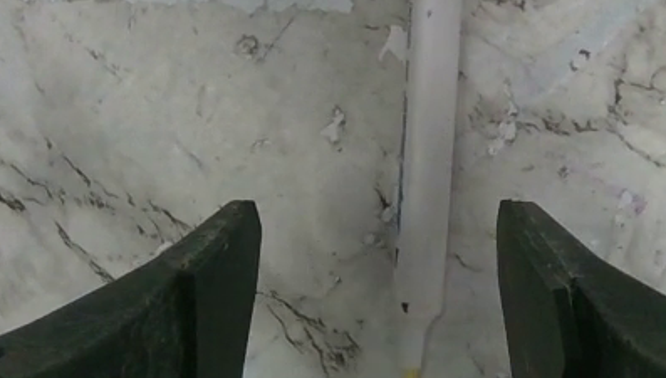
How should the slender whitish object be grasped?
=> Gently, across its narrow sides
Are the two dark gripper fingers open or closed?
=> Open
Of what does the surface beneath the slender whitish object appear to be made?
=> Marble or a marble-patterned material
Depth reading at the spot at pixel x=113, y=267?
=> 0.200m
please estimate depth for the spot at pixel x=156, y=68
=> 0.192m
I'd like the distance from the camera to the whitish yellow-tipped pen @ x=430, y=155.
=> 0.178m
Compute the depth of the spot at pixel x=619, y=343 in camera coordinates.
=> 0.074m
